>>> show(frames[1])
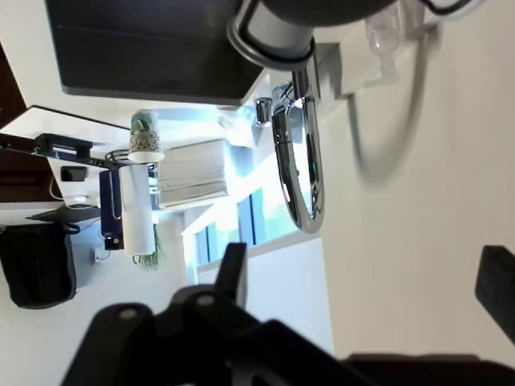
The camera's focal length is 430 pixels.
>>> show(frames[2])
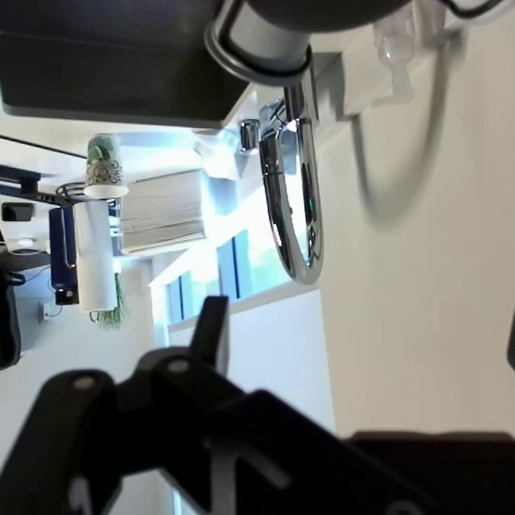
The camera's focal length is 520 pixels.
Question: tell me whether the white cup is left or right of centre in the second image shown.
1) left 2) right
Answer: 1)

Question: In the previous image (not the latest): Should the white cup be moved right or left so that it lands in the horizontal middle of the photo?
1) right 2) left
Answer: 1)

